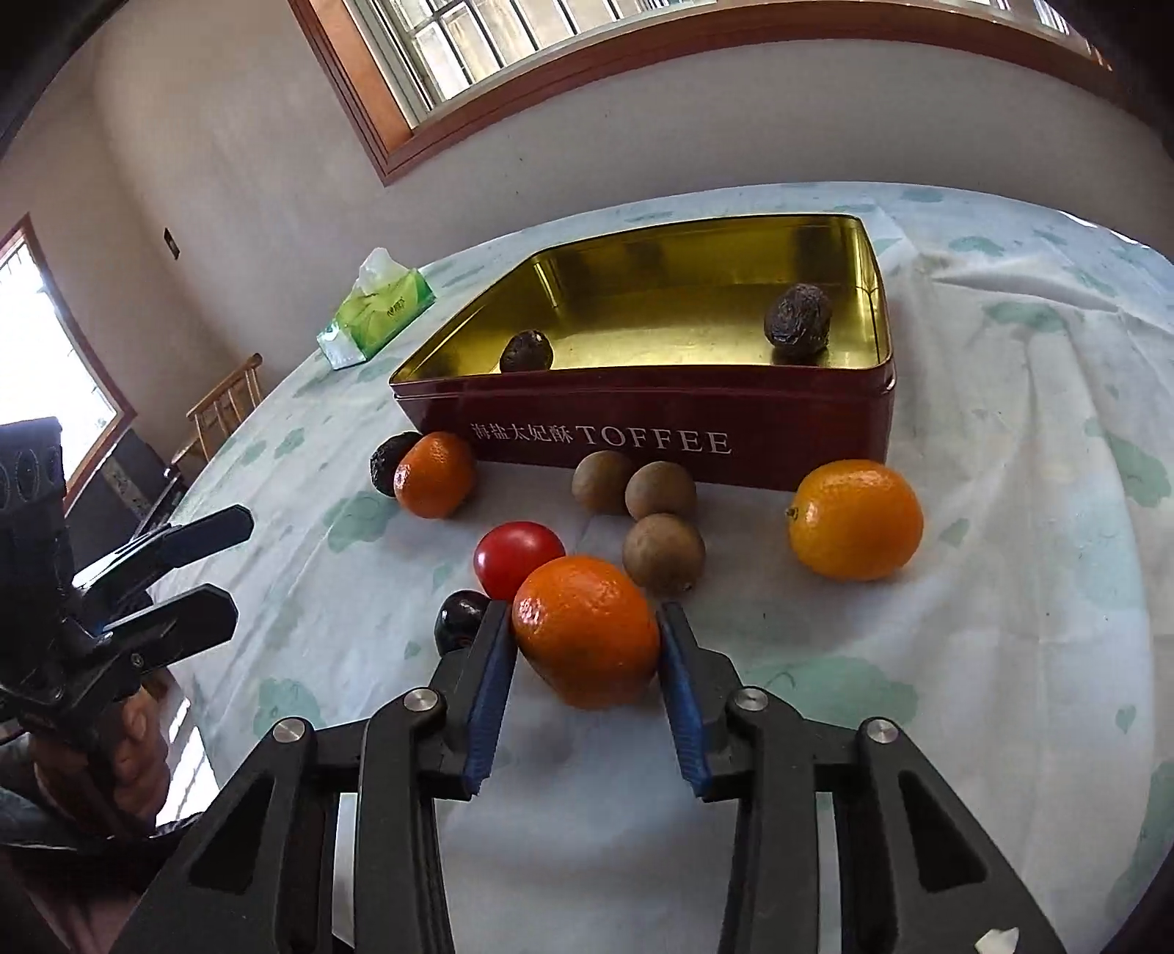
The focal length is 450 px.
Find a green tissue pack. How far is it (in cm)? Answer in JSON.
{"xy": [389, 293], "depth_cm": 46.3}
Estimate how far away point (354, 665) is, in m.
0.165
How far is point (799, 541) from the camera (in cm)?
11.5
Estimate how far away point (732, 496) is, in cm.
15.7
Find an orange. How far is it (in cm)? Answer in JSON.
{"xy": [585, 624], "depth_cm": 9.7}
